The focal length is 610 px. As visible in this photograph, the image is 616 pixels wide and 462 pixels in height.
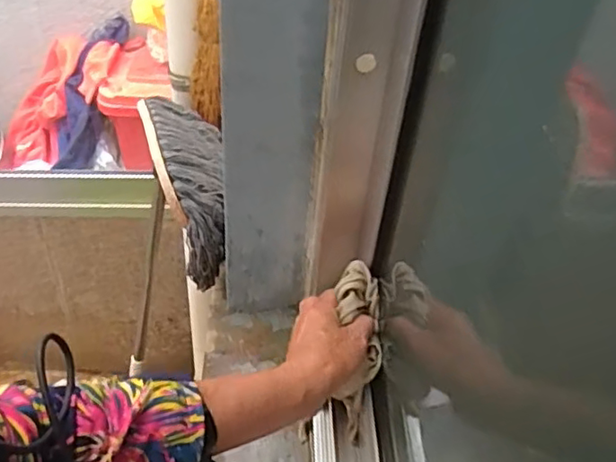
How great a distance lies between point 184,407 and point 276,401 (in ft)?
0.27

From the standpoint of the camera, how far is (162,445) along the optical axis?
367 millimetres

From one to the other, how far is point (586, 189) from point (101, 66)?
1269 millimetres

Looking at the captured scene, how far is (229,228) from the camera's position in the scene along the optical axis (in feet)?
2.19

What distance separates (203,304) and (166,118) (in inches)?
9.42

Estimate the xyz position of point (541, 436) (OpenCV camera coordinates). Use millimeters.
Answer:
(161, 150, 472)

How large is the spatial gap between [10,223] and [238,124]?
793 millimetres

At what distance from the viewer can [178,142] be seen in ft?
2.34

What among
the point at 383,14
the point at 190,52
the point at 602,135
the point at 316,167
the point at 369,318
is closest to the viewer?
the point at 383,14

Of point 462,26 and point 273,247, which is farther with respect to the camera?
point 273,247

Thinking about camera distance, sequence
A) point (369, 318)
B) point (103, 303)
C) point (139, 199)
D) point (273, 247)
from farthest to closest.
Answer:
1. point (103, 303)
2. point (139, 199)
3. point (273, 247)
4. point (369, 318)

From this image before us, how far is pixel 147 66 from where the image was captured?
5.633 feet

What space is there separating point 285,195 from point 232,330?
0.663ft

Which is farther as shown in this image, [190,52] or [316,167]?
[190,52]

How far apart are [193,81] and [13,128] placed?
144.9 cm

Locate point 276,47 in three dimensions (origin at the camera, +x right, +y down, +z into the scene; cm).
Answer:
(-3.2, -15.4, 52.6)

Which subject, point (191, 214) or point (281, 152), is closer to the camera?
point (281, 152)

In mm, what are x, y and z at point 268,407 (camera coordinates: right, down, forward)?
(-32, 130, 442)

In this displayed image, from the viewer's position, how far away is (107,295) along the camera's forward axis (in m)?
1.33

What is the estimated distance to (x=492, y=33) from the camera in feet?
1.89

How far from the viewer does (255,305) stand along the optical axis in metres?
0.75

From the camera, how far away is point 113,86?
1.64m

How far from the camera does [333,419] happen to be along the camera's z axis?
60.3 centimetres
